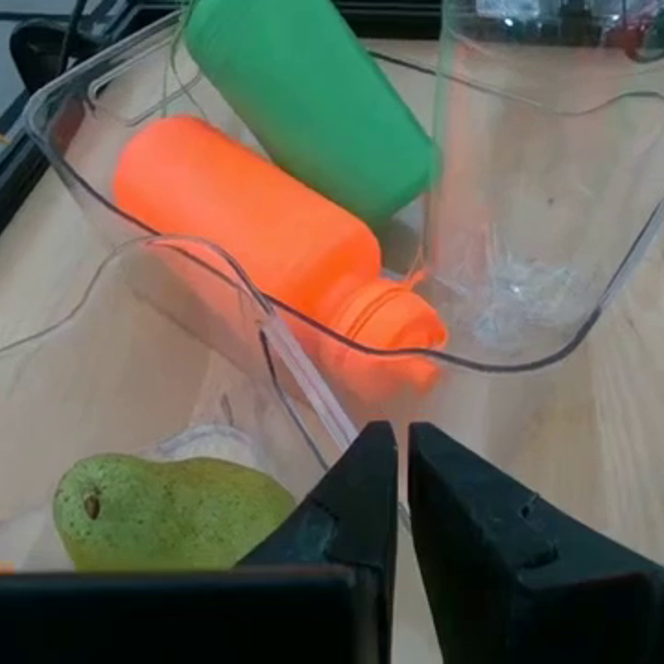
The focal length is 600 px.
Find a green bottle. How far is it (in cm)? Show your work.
Pixel: (275, 48)
Opposite edges: (257, 137), (364, 52)
Apparent size = √((364 − 257)² + (137 − 52)²) = 137 px
Real size ≈ 6.4 cm
Distance = focal length × real size ÷ apparent size = 600 × 6.4 ÷ 137 = 28.0 cm
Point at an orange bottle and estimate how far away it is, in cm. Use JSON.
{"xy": [198, 185], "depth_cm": 27.8}
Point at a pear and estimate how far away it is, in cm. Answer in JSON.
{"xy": [148, 515], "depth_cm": 16.2}
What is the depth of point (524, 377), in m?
0.290
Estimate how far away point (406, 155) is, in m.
0.281
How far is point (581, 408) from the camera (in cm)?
27.8
